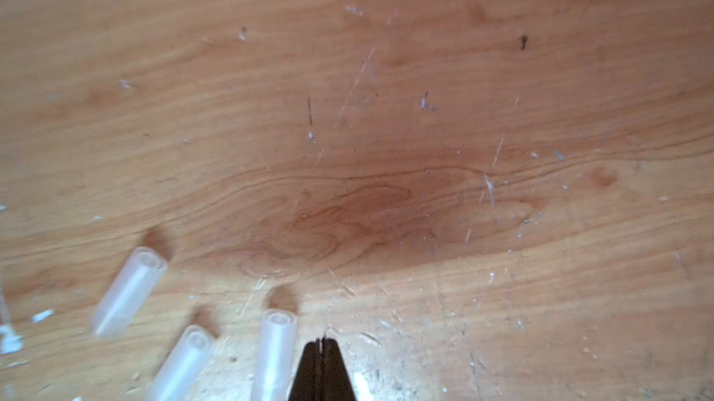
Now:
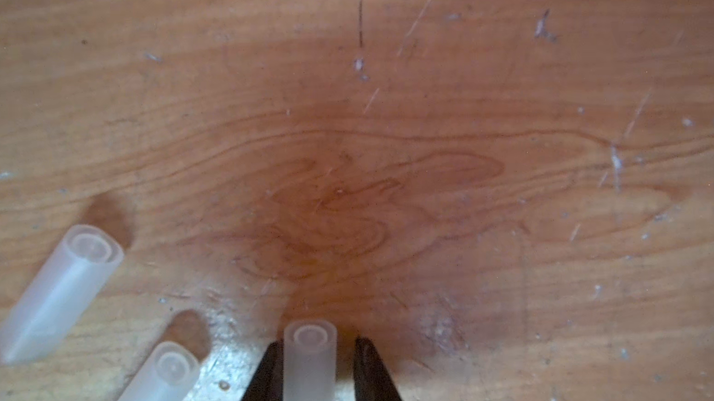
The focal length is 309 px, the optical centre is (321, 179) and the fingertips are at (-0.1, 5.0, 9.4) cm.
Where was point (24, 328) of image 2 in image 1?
[106, 314]
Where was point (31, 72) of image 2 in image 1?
[115, 155]
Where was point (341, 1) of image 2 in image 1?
[297, 98]
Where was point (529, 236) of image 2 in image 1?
[436, 240]
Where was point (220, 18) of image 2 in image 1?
[225, 114]
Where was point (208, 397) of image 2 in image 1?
[222, 367]
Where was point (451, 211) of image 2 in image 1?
[379, 225]
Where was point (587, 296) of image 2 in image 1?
[485, 281]
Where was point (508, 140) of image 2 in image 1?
[412, 175]
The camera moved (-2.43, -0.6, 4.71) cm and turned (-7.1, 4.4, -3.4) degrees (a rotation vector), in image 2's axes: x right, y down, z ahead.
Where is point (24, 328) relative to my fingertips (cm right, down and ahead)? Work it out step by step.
Match in image 1: (106, 314)
Lens distortion: small
Without the rotation = (106, 314) rotated by (7.1, -4.4, 3.4) degrees = (73, 263)
Shift in y = 263 − 328 = -65 px
Pixels from centre = 263 − 179 = 84 px
Depth = (focal length × move down − pixels from centre × move ahead) ÷ shift = (309 × (-0.6) − 84 × 4.71) ÷ (-65) = (-185.4 − 395.64) ÷ (-65) = -581.04 ÷ (-65) = 8.9 cm
Right of the camera ≈ -8.6 cm
Down from the camera ≈ 4.1 cm
Offset = (right, down, depth) − fingertips = (-8.6, 4.1, 8.9) − (-0.1, 5.0, 9.4) = (-8.5, -0.9, -0.5) cm
If I closed now, would that point be between the fingertips? no
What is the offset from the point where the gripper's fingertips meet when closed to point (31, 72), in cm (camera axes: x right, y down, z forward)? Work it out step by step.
Match in image 1: (115, 155)
Lens distortion: small
Without the rotation = (115, 155) rotated by (7.1, -4.4, 3.4) degrees = (77, 99)
Shift in x = 77 − 31 = 46 px
Pixels from centre = 77 − 321 = -244 px
Depth = (focal length × move right − pixels from centre × move ahead) ÷ shift = (309 × (-2.43) − (-244) × 4.71) ÷ 46 = (-750.87 − (-1149.24)) ÷ 46 = 398.37 ÷ 46 = 8.7 cm
Right of the camera ≈ -8.1 cm
Down from the camera ≈ -2.8 cm
Offset = (right, down, depth) − fingertips = (-8.1, -2.8, 8.7) − (-0.1, 5.0, 9.4) = (-8.0, -7.8, -0.7) cm
If I closed now, would that point be between the fingertips? no
